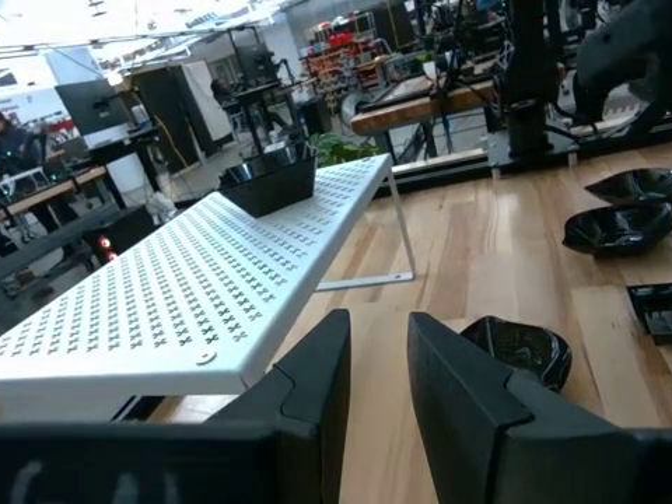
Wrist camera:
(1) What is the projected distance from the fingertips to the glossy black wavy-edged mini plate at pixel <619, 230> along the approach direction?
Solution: roughly 31.0 centimetres
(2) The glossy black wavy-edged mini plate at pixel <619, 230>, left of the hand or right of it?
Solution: right
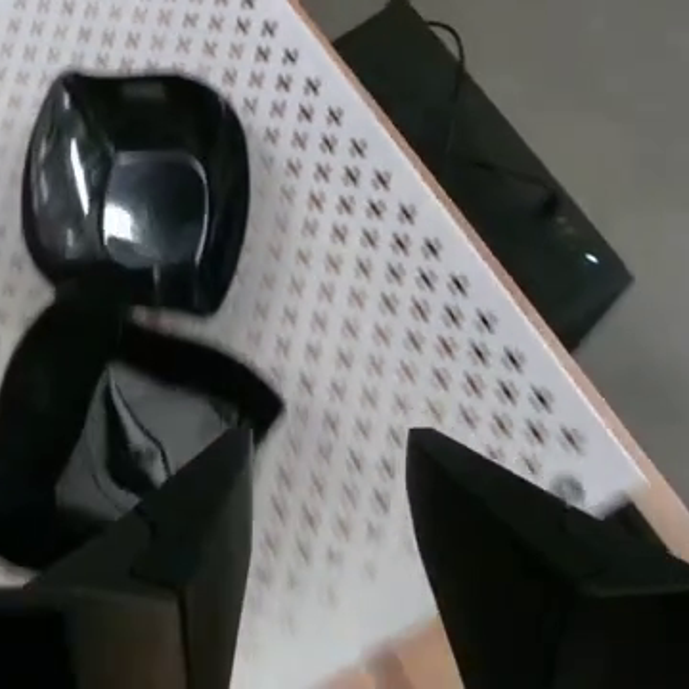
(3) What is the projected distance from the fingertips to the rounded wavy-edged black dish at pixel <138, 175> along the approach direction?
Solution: roughly 12.6 centimetres
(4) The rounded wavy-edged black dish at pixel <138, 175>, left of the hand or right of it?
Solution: left
